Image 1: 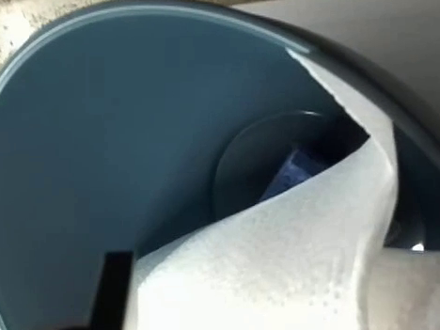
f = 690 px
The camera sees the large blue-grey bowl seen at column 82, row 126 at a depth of 35cm.
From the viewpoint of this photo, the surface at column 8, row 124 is 33cm away.
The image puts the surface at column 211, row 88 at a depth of 36cm.
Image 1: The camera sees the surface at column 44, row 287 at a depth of 39cm.
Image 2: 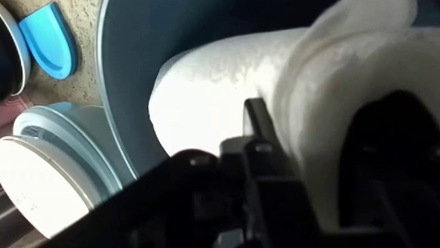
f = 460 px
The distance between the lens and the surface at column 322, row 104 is 14cm.
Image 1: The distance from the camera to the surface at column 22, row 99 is 32cm.
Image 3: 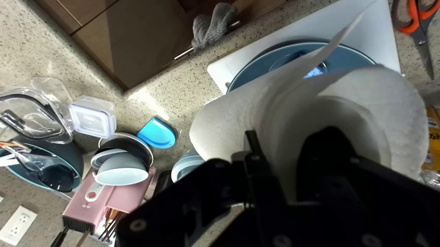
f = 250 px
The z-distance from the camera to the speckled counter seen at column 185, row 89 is 64cm.
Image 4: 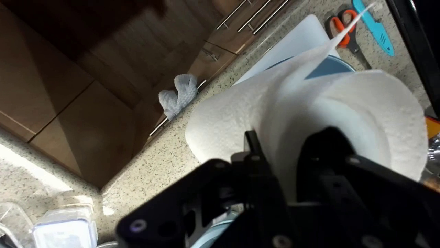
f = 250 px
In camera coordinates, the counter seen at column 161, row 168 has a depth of 60cm.
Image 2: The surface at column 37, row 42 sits 66cm from the camera.
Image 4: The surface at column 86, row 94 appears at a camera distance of 99cm.
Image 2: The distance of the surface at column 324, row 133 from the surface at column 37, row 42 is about 61cm.
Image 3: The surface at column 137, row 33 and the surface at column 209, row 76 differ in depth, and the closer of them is the surface at column 209, row 76.
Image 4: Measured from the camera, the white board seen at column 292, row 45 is 55cm away.
